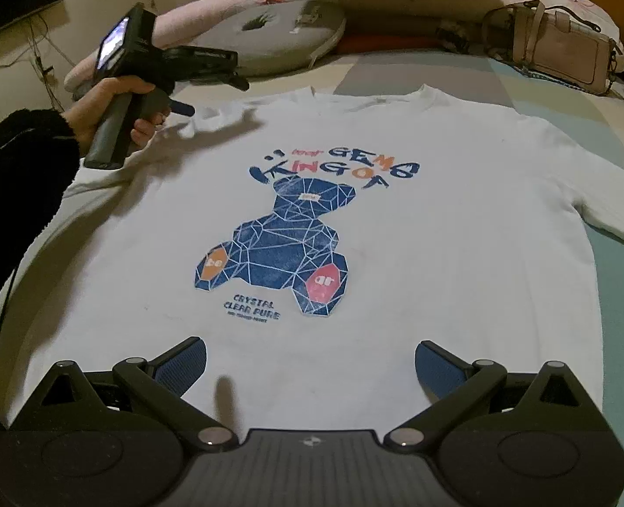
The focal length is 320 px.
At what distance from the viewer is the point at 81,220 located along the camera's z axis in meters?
0.298

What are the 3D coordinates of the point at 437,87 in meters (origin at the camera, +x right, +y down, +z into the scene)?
(0.169, -0.225, 0.375)

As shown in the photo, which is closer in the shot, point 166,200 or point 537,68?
point 166,200

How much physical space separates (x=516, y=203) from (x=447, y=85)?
0.863 feet

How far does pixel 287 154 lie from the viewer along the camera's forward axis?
11.66 inches

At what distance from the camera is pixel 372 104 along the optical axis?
347 millimetres

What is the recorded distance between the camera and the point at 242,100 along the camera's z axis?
0.437 m

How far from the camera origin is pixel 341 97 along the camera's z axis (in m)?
0.373

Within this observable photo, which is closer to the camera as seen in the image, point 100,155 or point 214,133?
point 100,155

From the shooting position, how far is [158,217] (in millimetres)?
266

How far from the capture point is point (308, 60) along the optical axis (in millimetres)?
486

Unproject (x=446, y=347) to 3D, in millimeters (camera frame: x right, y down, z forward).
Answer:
(68, 47, 150)

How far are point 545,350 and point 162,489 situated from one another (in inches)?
6.91

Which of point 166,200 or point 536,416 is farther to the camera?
point 166,200

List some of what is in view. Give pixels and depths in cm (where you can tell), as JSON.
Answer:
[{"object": "grey round cushion", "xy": [279, 32], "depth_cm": 48.5}, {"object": "white long-sleeved shirt", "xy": [410, 228], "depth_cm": 20.7}, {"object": "beige handbag", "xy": [562, 54]}]

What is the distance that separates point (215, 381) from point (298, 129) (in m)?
0.266

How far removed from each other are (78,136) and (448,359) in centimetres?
34.4

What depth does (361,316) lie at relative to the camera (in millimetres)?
171
